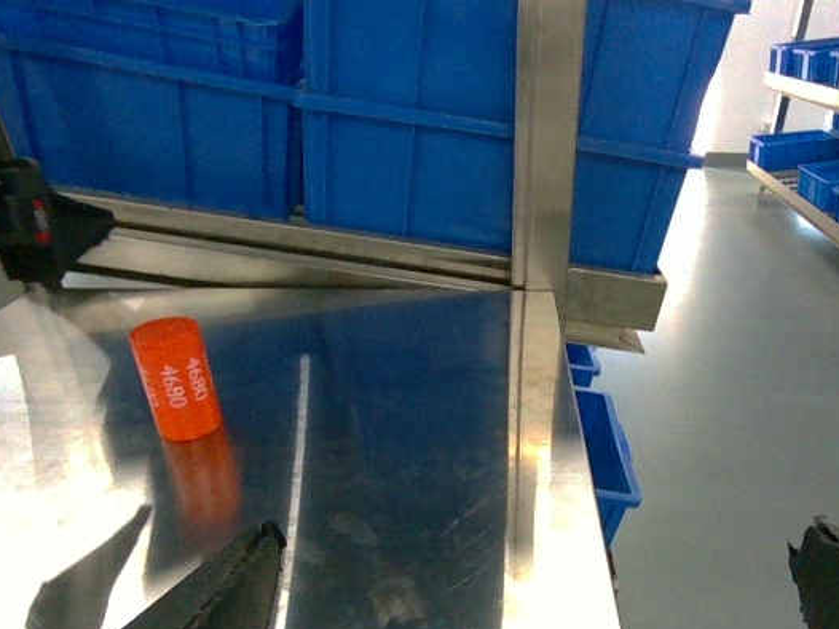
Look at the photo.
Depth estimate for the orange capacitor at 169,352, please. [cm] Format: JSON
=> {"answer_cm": 44.8}
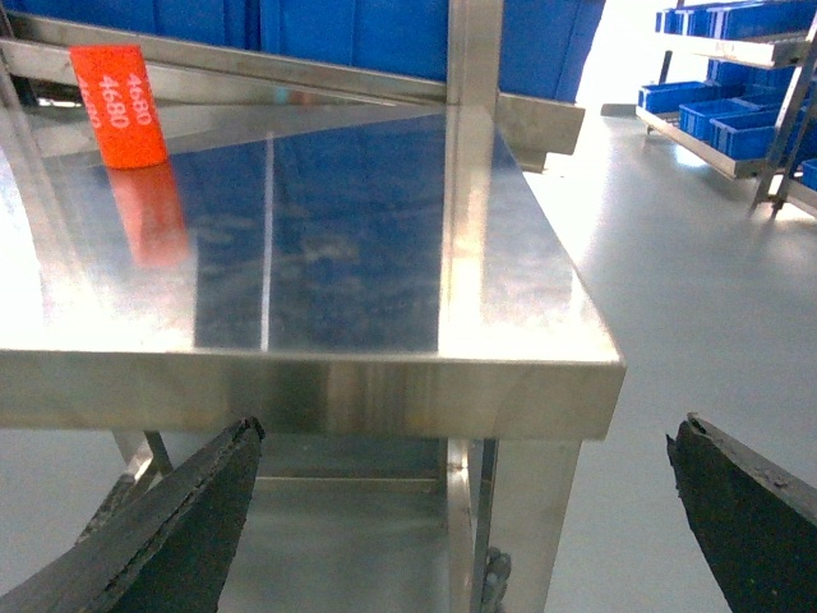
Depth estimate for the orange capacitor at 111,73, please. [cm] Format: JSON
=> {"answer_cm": 36.4}
